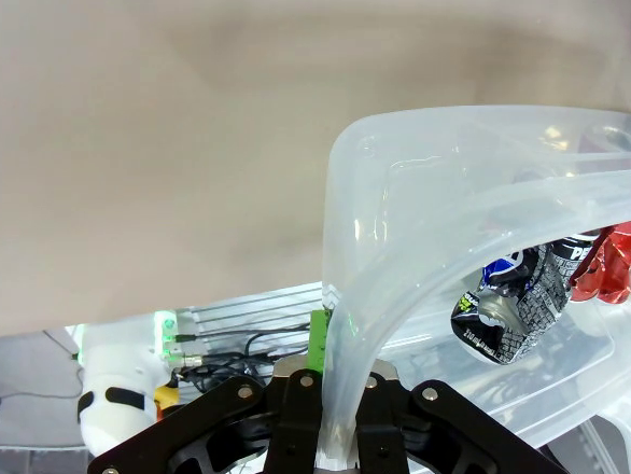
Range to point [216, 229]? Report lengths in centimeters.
about 37.2cm
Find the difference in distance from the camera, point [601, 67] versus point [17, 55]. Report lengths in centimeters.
about 12.5cm
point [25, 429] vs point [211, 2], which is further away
point [25, 429]
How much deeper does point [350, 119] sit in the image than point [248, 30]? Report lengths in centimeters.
about 6.6cm
